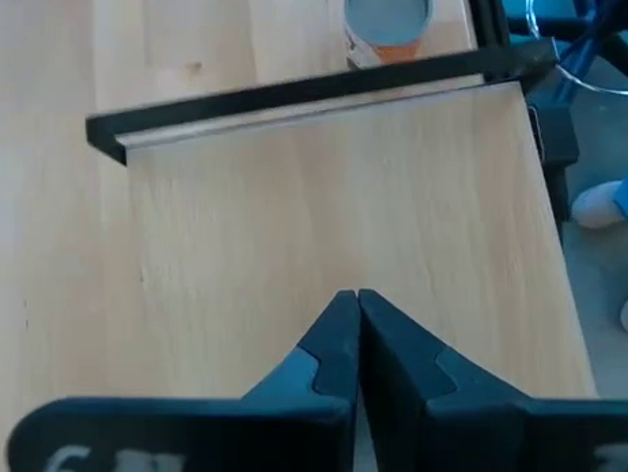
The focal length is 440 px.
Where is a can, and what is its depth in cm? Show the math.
Position in the image: (389, 7)
Opposite edges: (345, 25), (427, 25)
Apparent size = 427 - 345 = 82 px
Actual size: about 5.9 cm
Depth = focal length * actual size / apparent size = 440 * 5.9 / 82 = 31.7 cm
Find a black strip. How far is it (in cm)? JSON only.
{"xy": [498, 61], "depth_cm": 18.1}
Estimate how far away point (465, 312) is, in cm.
19.9
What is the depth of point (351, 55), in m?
0.360
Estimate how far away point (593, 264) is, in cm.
110.7
